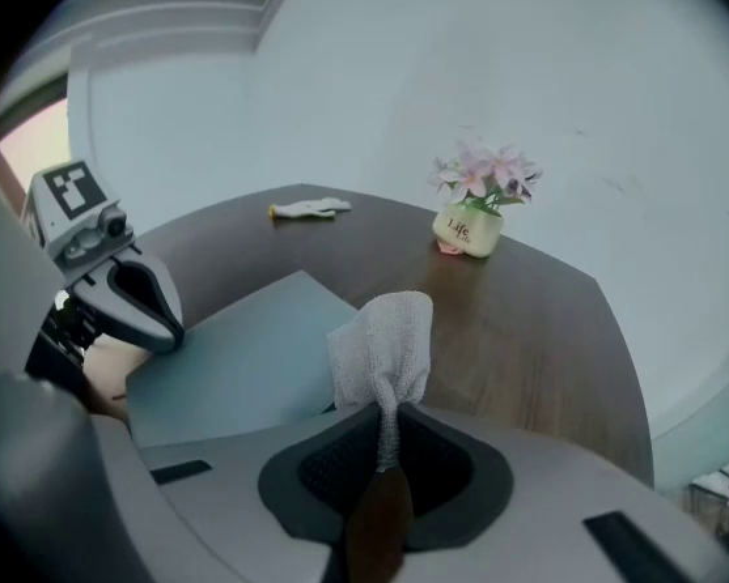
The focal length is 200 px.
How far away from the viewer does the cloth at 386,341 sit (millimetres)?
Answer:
approx. 121 millimetres
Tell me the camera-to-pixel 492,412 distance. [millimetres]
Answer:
approx. 118 millimetres
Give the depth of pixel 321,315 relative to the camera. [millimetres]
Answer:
approx. 187 millimetres
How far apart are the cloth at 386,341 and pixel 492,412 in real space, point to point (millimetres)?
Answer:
approx. 103 millimetres
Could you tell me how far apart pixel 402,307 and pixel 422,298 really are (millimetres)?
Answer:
approx. 15 millimetres
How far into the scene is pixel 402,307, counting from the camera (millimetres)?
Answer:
approx. 129 millimetres
